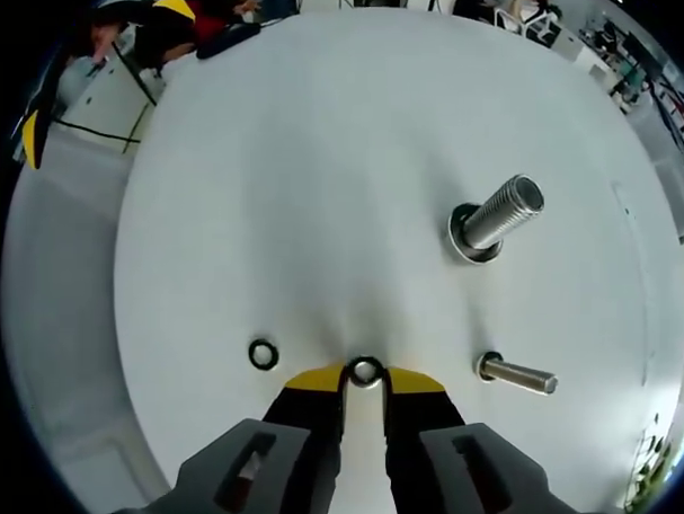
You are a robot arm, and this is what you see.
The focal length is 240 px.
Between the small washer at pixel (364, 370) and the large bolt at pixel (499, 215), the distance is 10.1 cm.
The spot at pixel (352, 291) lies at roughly 13.2 cm from the camera.
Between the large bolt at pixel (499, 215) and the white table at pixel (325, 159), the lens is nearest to the large bolt.
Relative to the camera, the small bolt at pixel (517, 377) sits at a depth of 8.1 cm.
